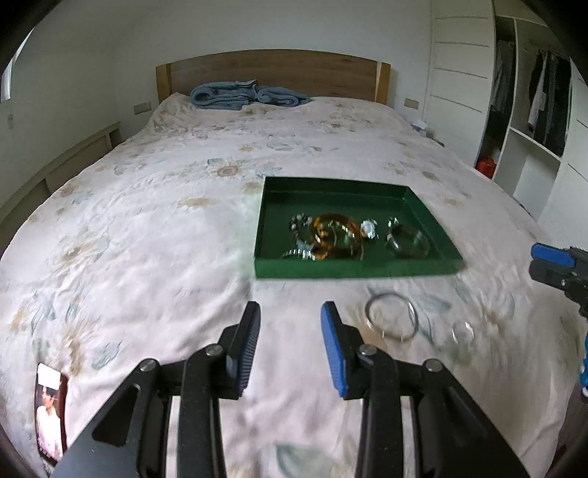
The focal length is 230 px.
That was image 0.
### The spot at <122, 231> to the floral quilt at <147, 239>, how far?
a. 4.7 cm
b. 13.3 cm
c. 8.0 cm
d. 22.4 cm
c. 8.0 cm

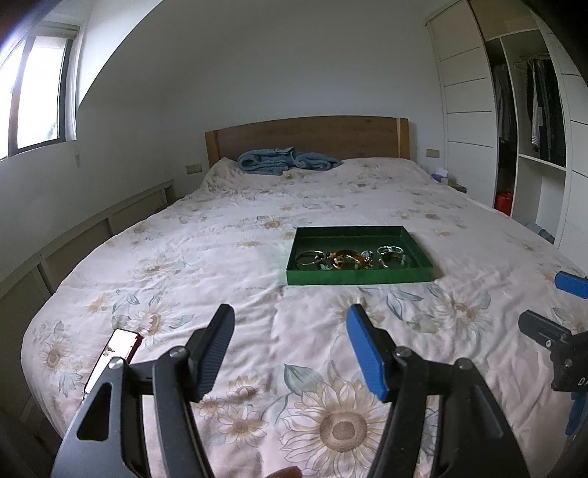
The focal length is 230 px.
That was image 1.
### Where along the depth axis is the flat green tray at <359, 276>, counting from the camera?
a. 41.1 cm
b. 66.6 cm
a. 41.1 cm

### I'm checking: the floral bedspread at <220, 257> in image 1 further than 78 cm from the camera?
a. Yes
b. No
b. No

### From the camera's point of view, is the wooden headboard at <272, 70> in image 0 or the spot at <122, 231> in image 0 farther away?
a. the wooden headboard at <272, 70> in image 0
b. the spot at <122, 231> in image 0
a. the wooden headboard at <272, 70> in image 0

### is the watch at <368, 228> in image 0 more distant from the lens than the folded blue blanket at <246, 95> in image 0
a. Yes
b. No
b. No

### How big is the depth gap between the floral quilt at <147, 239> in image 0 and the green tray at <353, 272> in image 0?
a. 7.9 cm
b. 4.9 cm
b. 4.9 cm

